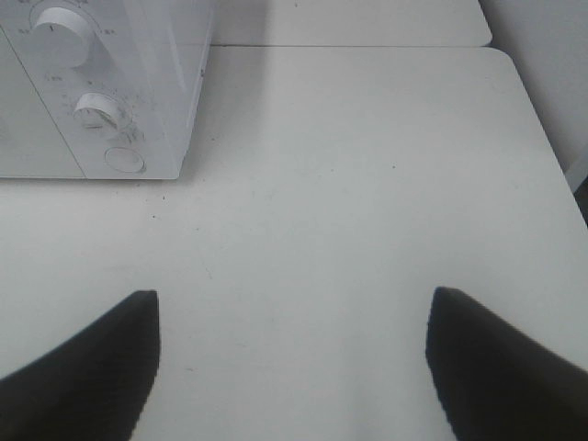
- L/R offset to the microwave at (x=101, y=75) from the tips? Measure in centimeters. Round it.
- left 14cm
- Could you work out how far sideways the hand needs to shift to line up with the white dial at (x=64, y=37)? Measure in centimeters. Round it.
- left 15cm
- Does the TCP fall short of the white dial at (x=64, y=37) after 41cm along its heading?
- nope
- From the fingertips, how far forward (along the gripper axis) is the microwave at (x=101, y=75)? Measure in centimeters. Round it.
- about 27cm
